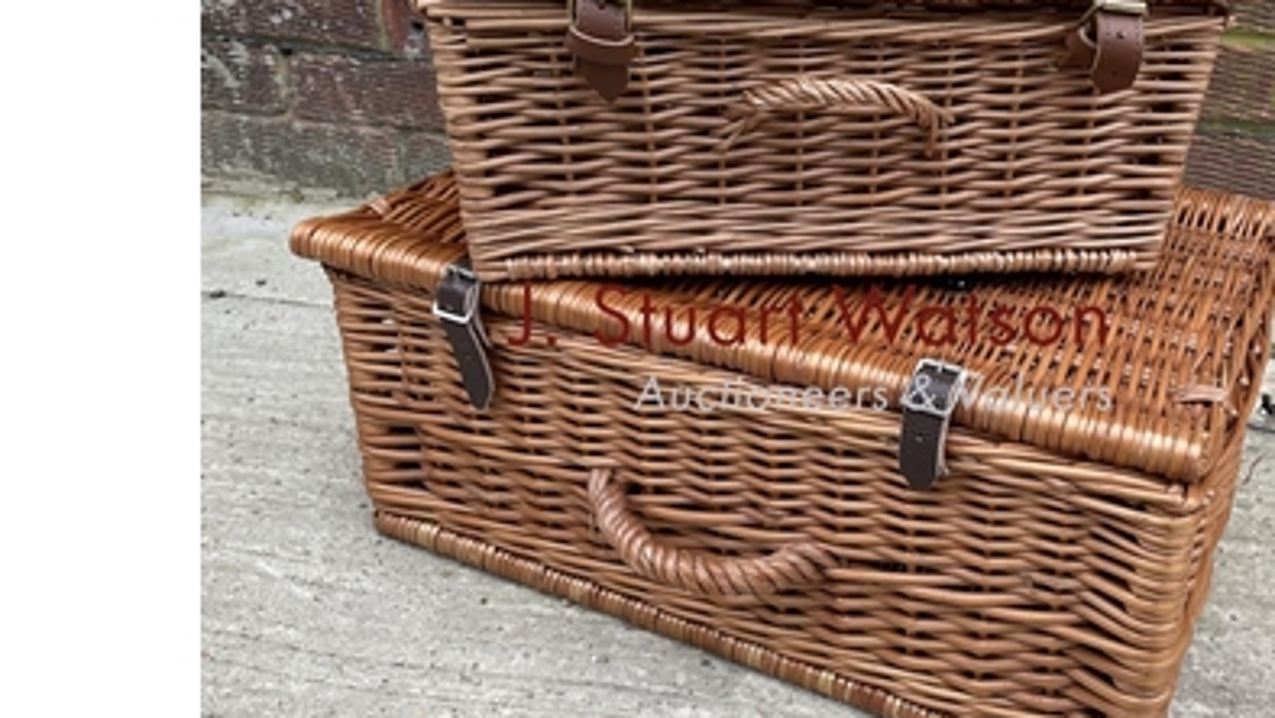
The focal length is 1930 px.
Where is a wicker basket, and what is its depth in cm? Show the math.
Location: (836, 467)
Edges: (351, 389), (1215, 525)
Apparent span = sqrt((1215 - 351)^2 + (525 - 389)^2) = 875 px
Actual span: about 48.0 cm
Distance from the camera = focal length * actual span / apparent span = 1930 * 48.0 / 875 = 105.9 cm
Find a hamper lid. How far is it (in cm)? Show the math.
Location: (875, 337)
Edges: (292, 240), (1263, 357)
Apparent span = sqrt((1263 - 292)^2 + (357 - 240)^2) = 978 px
Actual span: about 53.8 cm
Distance from the camera = focal length * actual span / apparent span = 1930 * 53.8 / 978 = 106.2 cm
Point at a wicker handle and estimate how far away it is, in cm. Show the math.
Location: (694, 561)
Edges: (597, 522), (817, 580)
Apparent span = sqrt((817 - 597)^2 + (580 - 522)^2) = 228 px
Actual span: about 12.4 cm
Distance from the camera = focal length * actual span / apparent span = 1930 * 12.4 / 228 = 105.0 cm
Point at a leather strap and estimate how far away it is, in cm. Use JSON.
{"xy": [600, 27], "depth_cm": 101.6}
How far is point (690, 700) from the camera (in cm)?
109.3
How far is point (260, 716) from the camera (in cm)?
107.0
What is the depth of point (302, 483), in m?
1.26
